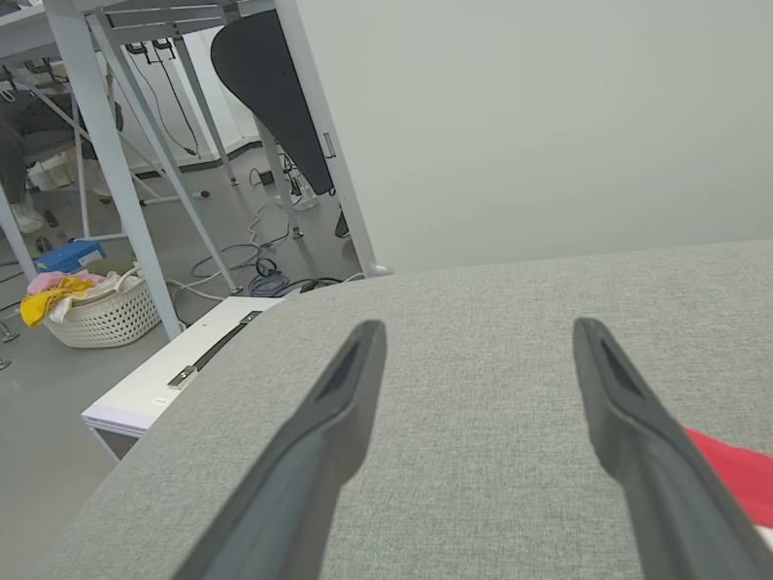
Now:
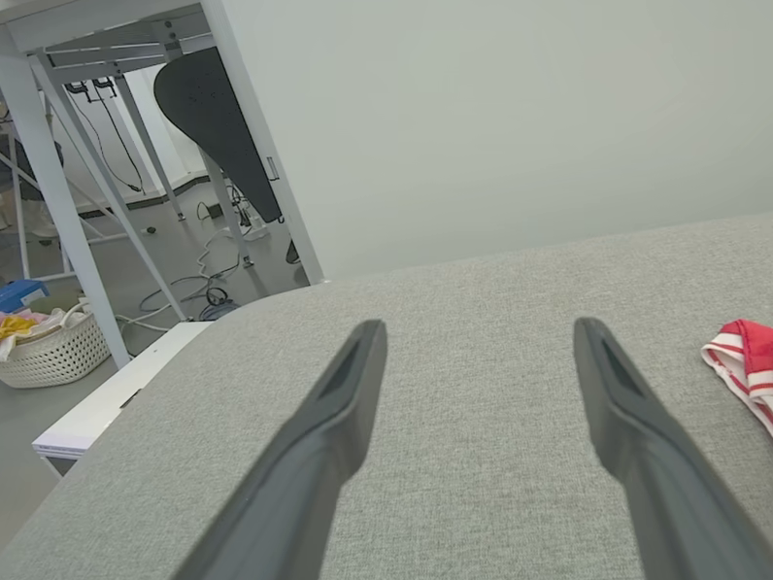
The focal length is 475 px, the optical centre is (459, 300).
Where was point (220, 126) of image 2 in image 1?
[276, 94]
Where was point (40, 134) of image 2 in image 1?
[96, 96]
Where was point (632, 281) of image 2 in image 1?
[752, 313]
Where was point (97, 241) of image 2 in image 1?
[153, 202]
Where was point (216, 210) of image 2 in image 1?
[267, 177]
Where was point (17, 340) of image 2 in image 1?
[73, 302]
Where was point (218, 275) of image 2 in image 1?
[268, 244]
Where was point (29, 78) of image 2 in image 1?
[87, 38]
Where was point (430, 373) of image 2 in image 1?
[509, 413]
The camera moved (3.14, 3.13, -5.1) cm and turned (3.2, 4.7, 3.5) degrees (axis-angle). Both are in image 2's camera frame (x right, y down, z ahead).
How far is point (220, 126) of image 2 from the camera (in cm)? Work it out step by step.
Same point in image 1: (276, 94)
Lens distortion: small
Without the rotation = (276, 94) rotated by (-3.2, -4.7, -3.5) degrees = (223, 131)
Shift in y = 131 - 126 = 5 px, too small to triangulate
Depth by eye ≈ 120.8 cm
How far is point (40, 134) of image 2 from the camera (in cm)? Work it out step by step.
Same point in image 1: (96, 96)
Lens distortion: too large to triangulate
Depth by eye ≈ 87.9 cm
